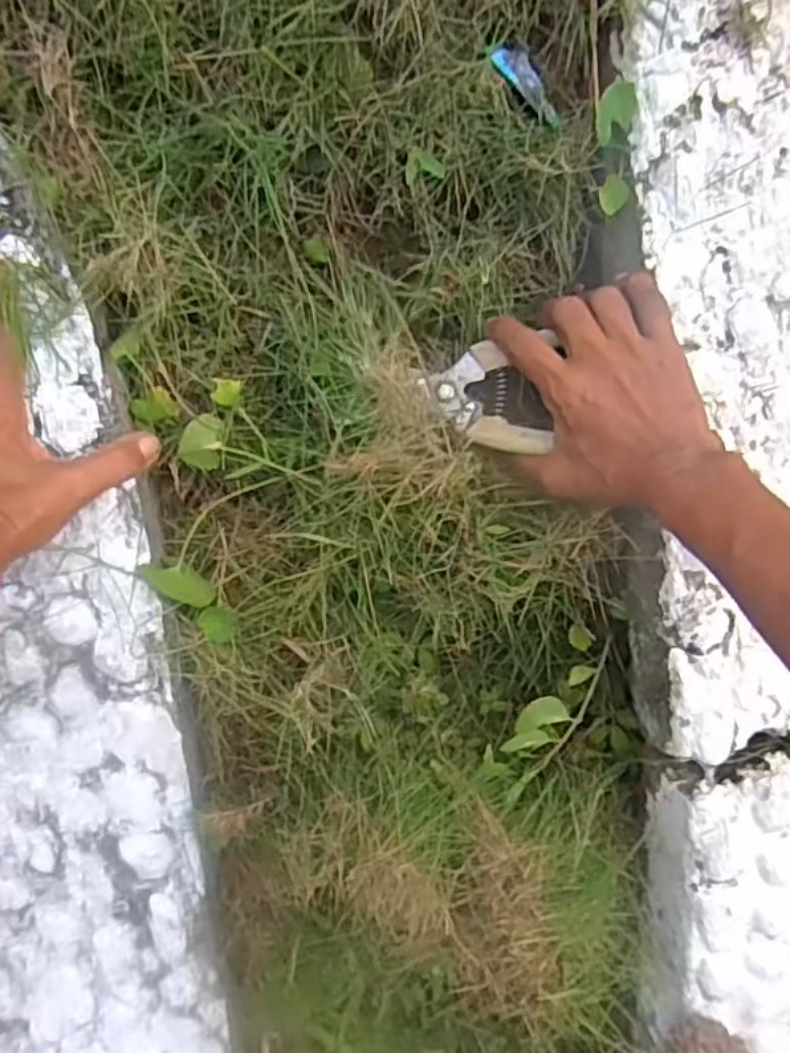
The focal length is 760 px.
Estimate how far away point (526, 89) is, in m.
0.422
